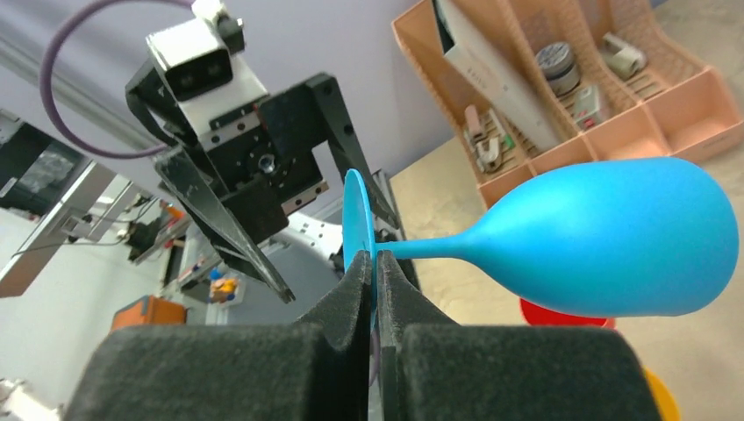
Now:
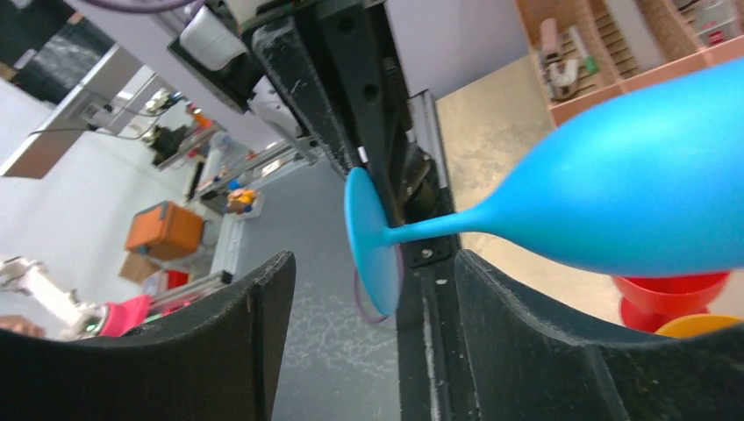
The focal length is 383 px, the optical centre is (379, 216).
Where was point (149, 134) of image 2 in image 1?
[124, 231]
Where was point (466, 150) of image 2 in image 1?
[420, 222]
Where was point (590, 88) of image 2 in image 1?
[511, 160]
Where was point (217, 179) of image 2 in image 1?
[196, 268]
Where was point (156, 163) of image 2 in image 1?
[133, 258]
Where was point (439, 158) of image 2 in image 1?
[399, 231]
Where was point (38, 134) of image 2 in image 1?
[20, 255]
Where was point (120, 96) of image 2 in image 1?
[98, 201]
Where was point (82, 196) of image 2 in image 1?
[53, 299]
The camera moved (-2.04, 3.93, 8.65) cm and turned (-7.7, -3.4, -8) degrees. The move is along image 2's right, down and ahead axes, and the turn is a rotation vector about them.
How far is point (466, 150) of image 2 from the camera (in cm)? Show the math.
Match in image 1: (420, 222)
Lens distortion: small
Without the rotation = (420, 222) rotated by (7.7, 3.4, 8) degrees = (446, 178)
Shift in y = 178 - 150 = 28 px
Pixels from centre = 178 - 216 = -38 px
Depth = (focal length * move down - pixels from centre * move ahead) / shift = (383 * 3.93 - (-38) * 8.65) / 28 = (1505.19 - (-328.7)) / 28 = 1833.89 / 28 = 65.5 cm
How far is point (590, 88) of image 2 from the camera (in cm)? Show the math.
Match in image 1: (511, 160)
Lens distortion: small
Without the rotation = (511, 160) rotated by (7.7, 3.4, 8) degrees = (551, 126)
Shift in x = 551 - 590 = -39 px
Pixels from centre = 551 - 379 = 172 px
Depth = (focal length * move right - pixels from centre * move ahead) / shift = (383 * (-2.04) - 172 * 8.65) / (-39) = (-781.32 - 1487.8) / (-39) = -2269.12 / (-39) = 58.2 cm
